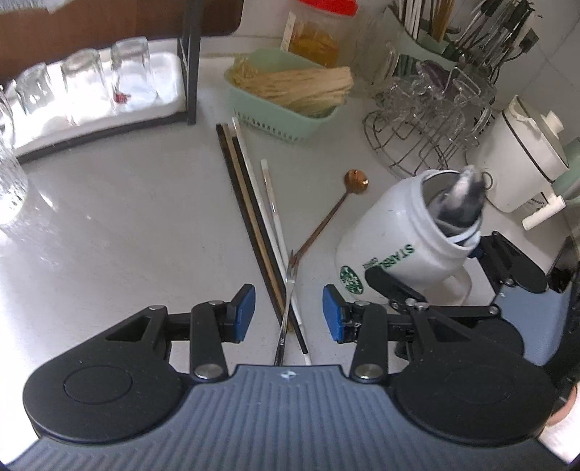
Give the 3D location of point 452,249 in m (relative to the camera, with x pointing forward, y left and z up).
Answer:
(0.159, -0.109, -0.014)

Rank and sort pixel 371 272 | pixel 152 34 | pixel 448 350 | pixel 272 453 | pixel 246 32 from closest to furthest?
pixel 272 453
pixel 448 350
pixel 371 272
pixel 152 34
pixel 246 32

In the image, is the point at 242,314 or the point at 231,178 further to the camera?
the point at 231,178

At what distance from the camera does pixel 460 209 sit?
150mm

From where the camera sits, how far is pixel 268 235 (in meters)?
0.261

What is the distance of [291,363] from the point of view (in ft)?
0.704

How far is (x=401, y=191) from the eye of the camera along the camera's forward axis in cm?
18.6

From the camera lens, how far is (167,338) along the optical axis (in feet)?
0.276

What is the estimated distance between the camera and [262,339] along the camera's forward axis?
8.60 inches

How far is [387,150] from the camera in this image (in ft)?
1.249

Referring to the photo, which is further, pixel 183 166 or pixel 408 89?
pixel 408 89

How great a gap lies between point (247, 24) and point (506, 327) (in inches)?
19.74

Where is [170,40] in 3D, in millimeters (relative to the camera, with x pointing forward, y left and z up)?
(323, 188, 294)

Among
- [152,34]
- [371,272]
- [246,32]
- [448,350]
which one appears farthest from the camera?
[246,32]

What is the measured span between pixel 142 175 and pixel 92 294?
0.434 feet

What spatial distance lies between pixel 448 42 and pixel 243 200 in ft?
1.732

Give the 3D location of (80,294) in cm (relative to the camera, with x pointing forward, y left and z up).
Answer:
(18.6, 18.8, -6.0)

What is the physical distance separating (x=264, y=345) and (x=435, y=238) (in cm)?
15.9

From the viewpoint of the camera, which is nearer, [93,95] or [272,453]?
[272,453]

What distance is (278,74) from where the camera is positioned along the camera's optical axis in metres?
0.286

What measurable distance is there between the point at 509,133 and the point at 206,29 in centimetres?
49.6

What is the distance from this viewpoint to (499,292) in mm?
155

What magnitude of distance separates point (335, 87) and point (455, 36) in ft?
1.285
